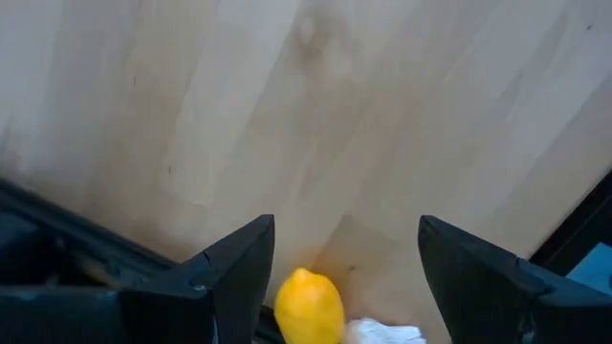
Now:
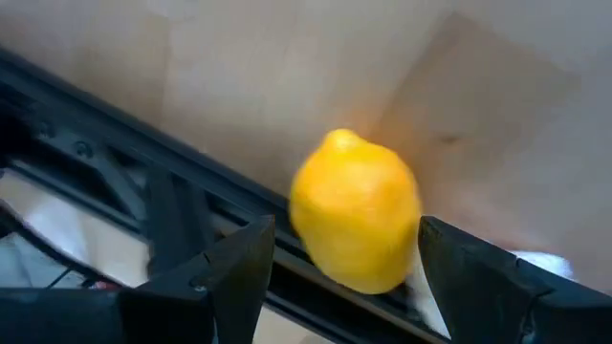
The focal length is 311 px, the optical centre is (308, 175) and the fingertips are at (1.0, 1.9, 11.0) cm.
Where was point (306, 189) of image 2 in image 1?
[285, 304]
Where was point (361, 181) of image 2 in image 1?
[312, 295]
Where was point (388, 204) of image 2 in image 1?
[327, 306]
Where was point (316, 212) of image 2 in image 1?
[291, 317]
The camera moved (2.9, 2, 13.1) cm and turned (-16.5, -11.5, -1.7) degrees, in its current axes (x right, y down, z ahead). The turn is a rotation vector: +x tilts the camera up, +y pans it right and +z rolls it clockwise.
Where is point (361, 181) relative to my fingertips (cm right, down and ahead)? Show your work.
Match in image 1: (312, 295)
Lens distortion: small, but the parallax is too slight for a reliable depth
Estimated depth ~ 11.5 cm
Right of the camera = (x - centre x) * depth / focal length = (361 - 308) * 11.5 / 311 = 2.0 cm
Down from the camera = (y - centre y) * depth / focal length = (181 - 175) * 11.5 / 311 = 0.2 cm
Offset = (right, down, depth) - fingertips = (2.0, 0.2, 11.5) - (1.0, 1.9, 11.0) = (1.0, -1.7, 0.5) cm
Between the fingers? maybe
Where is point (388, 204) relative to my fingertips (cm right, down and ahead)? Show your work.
Match in image 1: (327, 306)
Lens distortion: small
Without the rotation = (327, 306) rotated by (16.5, 11.5, 1.7) degrees = (385, 213)
Parallax in y = 213 - 204 = 9 px, too small to triangulate
Estimated depth ~ 11.5 cm
Right of the camera = (x - centre x) * depth / focal length = (388 - 308) * 11.5 / 311 = 3.0 cm
Down from the camera = (y - centre y) * depth / focal length = (204 - 175) * 11.5 / 311 = 1.1 cm
Offset = (right, down, depth) - fingertips = (3.0, 1.1, 11.5) - (1.0, 1.9, 11.0) = (2.0, -0.8, 0.5) cm
Between the fingers? maybe
